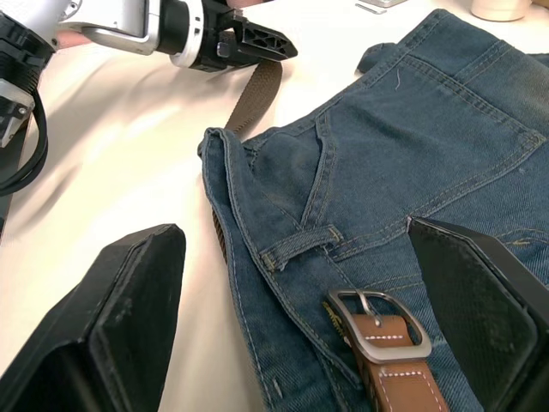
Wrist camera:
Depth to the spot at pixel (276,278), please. About 186 millimetres
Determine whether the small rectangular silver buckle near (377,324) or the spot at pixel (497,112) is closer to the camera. The small rectangular silver buckle near (377,324)
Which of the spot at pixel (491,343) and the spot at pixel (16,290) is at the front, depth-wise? The spot at pixel (491,343)
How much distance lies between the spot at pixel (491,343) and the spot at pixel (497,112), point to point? About 288 millimetres
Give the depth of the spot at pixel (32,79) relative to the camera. About 250 millimetres
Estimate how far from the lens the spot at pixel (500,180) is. About 232 millimetres
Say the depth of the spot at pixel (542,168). About 233 millimetres
